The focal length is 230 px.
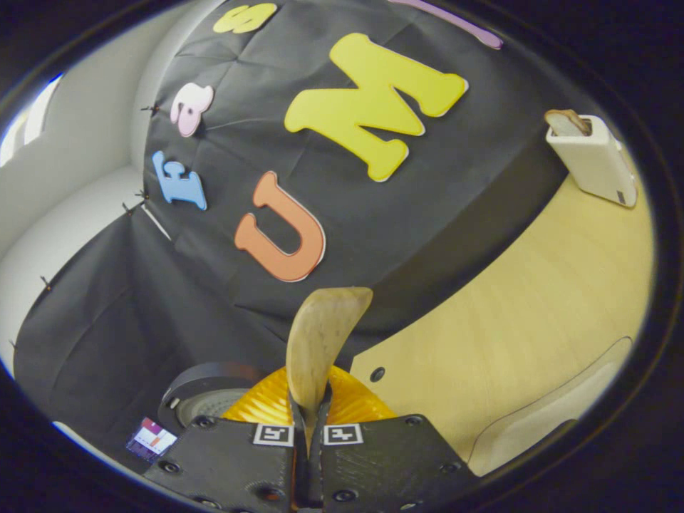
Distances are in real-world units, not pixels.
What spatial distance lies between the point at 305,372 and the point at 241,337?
2.839ft

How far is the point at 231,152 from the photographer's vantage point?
22.76 inches

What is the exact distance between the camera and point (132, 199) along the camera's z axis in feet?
2.759

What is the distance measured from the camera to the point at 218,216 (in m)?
0.726

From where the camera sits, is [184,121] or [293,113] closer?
[293,113]

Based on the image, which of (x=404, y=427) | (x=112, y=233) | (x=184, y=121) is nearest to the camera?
(x=404, y=427)

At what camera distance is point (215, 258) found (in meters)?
0.826

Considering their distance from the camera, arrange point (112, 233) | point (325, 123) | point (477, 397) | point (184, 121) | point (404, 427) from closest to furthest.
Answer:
point (404, 427) → point (477, 397) → point (325, 123) → point (184, 121) → point (112, 233)

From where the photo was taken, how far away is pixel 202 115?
515mm

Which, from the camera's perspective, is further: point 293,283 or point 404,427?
point 293,283

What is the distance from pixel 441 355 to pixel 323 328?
0.498 meters

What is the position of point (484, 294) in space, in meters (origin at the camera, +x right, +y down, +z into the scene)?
(0.352, 0.092, 0.486)

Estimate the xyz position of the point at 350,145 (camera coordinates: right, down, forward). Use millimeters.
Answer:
(29, -292, 491)

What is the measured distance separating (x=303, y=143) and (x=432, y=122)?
0.314 meters

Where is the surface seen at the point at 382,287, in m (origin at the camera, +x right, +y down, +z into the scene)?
(0.123, 0.100, 0.679)

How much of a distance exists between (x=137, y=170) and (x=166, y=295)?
183.4cm

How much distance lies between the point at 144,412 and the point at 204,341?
582 mm

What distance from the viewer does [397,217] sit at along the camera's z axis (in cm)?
55.6

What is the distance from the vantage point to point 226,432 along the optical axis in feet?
0.168

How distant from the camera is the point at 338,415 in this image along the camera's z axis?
0.078m

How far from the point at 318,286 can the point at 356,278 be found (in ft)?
0.454

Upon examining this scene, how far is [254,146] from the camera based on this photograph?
554mm
